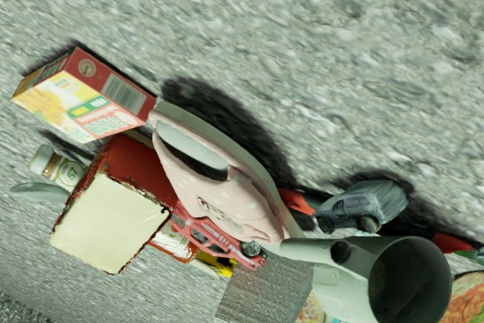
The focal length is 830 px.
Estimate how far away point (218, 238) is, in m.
0.860
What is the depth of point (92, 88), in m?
0.709
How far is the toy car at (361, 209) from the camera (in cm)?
67.3
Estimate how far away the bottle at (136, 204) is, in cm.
93.5
